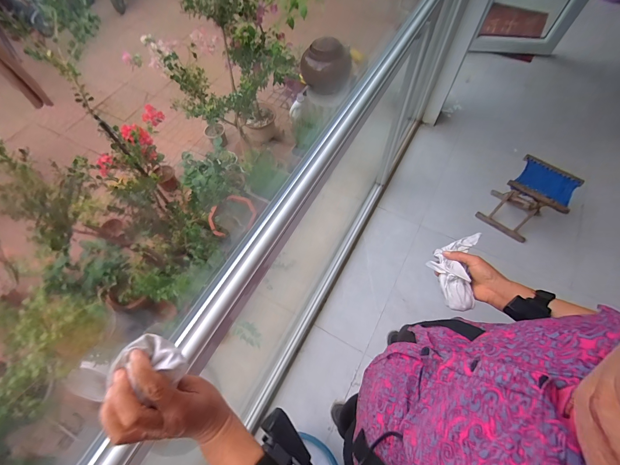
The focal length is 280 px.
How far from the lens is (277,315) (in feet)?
4.997

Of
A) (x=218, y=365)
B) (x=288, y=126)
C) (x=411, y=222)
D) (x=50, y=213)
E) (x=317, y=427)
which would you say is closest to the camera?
(x=50, y=213)

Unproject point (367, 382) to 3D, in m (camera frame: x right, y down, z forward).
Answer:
(0.112, 0.292, 0.540)

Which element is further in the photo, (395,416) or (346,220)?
(346,220)

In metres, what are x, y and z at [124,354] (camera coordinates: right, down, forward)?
(-0.194, 0.128, 0.290)

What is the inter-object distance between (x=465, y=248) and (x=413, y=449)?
0.407 m

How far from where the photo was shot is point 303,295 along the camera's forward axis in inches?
62.57

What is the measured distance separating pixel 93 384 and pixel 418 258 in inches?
77.67

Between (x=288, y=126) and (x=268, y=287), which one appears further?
(x=288, y=126)

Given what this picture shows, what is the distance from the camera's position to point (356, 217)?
1.845 m

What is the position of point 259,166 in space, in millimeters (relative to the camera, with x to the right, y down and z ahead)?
(-301, -401, 1671)

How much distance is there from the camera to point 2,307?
0.901m

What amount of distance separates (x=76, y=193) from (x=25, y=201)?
5.68 inches

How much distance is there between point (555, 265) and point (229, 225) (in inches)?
78.03

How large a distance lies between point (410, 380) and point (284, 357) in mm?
1104

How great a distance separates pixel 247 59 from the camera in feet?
4.927

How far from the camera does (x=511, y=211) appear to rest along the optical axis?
1652mm

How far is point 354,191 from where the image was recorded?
1.781 metres

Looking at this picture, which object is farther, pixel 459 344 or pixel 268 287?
pixel 268 287

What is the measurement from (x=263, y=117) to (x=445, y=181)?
1469 mm

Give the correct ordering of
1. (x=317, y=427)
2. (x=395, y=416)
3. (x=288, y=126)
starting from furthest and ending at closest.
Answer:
(x=288, y=126), (x=317, y=427), (x=395, y=416)

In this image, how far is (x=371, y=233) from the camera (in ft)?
5.536

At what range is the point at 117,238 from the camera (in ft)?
4.453
